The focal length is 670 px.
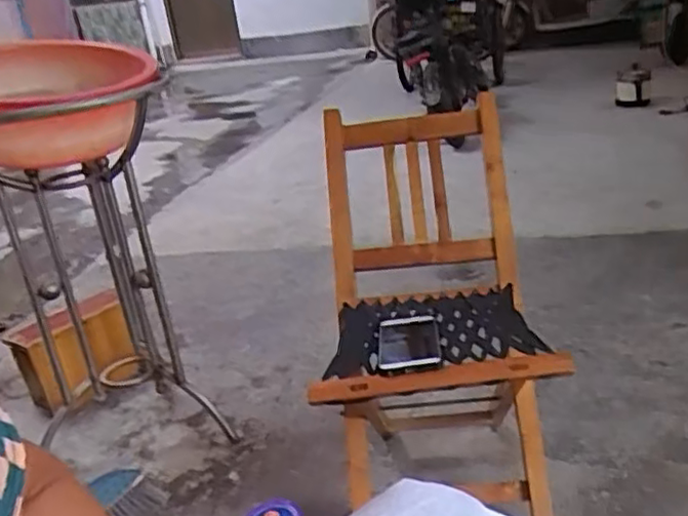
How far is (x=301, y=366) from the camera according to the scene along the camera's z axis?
1445 mm

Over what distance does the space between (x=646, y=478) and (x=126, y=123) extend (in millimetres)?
960

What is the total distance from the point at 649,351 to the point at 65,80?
3.970ft

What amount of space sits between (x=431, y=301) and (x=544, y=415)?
13.89 inches

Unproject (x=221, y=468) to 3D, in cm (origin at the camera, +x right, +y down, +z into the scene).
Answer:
(-20.8, 36.3, 118.4)

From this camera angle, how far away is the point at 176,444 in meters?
1.271

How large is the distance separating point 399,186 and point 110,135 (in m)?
0.436

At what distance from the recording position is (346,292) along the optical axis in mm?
1015

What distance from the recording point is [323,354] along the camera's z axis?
1447 mm

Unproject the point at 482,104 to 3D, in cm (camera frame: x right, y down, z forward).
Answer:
(20.9, -23.1, 100.1)

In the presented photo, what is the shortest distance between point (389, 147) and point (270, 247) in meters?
1.103

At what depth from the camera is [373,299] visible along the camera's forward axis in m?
1.015

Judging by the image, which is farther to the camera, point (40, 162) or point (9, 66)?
point (9, 66)

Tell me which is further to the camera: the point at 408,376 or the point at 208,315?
the point at 208,315

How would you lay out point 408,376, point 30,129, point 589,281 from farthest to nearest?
point 589,281 → point 30,129 → point 408,376

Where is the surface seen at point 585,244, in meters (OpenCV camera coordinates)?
(0.662, -0.036, 1.797)

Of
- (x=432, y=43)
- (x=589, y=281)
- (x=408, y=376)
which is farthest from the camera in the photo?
(x=432, y=43)

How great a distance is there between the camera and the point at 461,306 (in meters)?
0.970

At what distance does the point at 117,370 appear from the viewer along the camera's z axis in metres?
1.330

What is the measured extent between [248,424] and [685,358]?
864 mm

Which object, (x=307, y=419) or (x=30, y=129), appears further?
(x=307, y=419)

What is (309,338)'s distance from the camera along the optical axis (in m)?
1.521

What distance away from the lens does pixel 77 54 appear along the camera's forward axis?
1.178 meters
